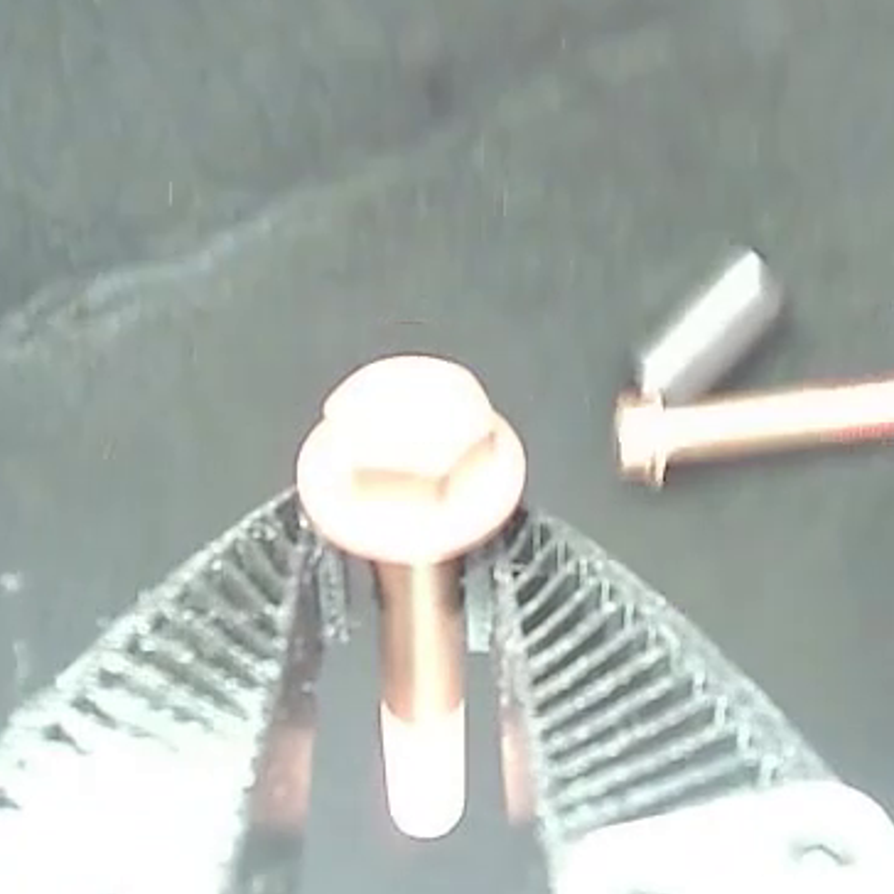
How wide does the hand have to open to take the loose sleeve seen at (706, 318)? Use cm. about 1.9 cm
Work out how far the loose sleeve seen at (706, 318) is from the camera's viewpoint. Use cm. about 26.2 cm
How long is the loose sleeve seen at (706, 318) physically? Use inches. about 1.6 in
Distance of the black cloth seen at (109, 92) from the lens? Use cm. about 27.1 cm
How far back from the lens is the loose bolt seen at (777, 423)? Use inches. about 10.3 in
